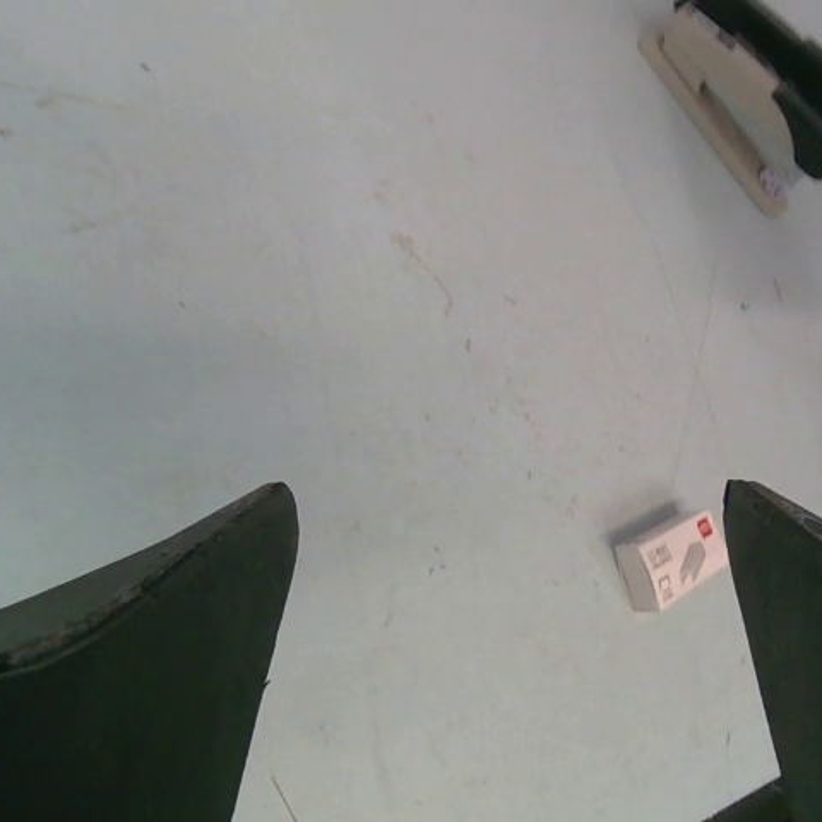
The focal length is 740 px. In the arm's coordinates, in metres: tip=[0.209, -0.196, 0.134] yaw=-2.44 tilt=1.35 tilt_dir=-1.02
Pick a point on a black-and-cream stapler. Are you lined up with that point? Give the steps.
Black-and-cream stapler: pixel (768, 95)
Where the gripper would land if lowered vertically: (291, 596)
Error right in the picture ≈ 0.248 m
Error up in the picture ≈ 0.335 m
Picture right, in the arm's axes = (cos(yaw), sin(yaw)) = (cos(-2.44), sin(-2.44)) = (-0.764, -0.645)
Picture up, in the arm's axes = (-sin(yaw), cos(yaw)) = (0.645, -0.764)
Move = error right · picture right + error up · picture up = 0.248 · (-0.764, -0.645) + 0.335 · (0.645, -0.764) = (0.027, -0.416) m
Target = tip + move = (0.209, -0.196) + (0.027, -0.416) = (0.236, -0.612) m
Length of the move = √(0.027² + (-0.416)²) = 0.417 m
Lined up (within 0.02 m)? 0.417 ≥ 0.02, so no
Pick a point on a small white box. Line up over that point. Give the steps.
Small white box: pixel (677, 555)
Where the gripper would land if lowered vertically: (291, 596)
Error right in the picture ≈ 0.163 m
Error up in the picture ≈ 0.032 m
Picture right, in the arm's axes = (cos(yaw), sin(yaw)) = (cos(-2.44), sin(-2.44)) = (-0.764, -0.645)
Picture up, in the arm's axes = (-sin(yaw), cos(yaw)) = (0.645, -0.764)
Move = error right · picture right + error up · picture up = 0.163 · (-0.764, -0.645) + 0.032 · (0.645, -0.764) = (-0.104, -0.130) m
Target = tip + move = (0.209, -0.196) + (-0.104, -0.130) = (0.105, -0.326) m
Length of the move = √((-0.104)² + (-0.130)²) = 0.166 m
Lined up already (within 0.02 m)? 0.166 ≥ 0.02, so no
